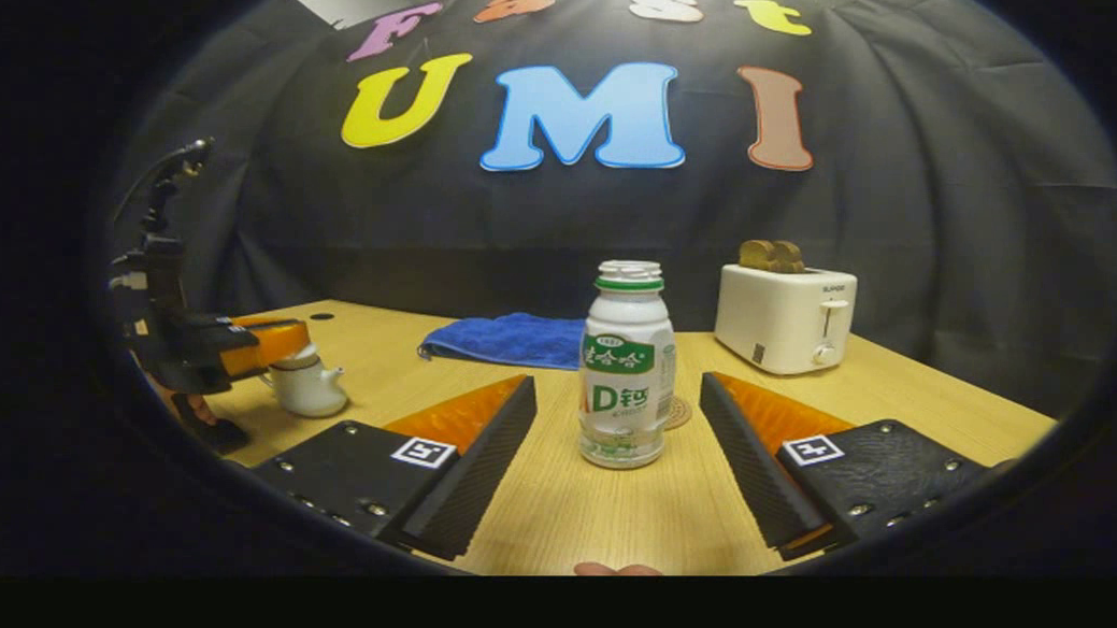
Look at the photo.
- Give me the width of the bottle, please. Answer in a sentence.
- Width-wise, the bottle comes in at 6.0cm.
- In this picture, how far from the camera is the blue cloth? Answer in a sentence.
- Looking through the camera, the blue cloth is about 45.0cm away.
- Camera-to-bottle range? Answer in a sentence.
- The camera is separated from the bottle by 18.3cm.
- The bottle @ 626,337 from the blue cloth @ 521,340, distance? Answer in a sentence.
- A straight line from the bottle @ 626,337 to the blue cloth @ 521,340 would be 30.2cm long.
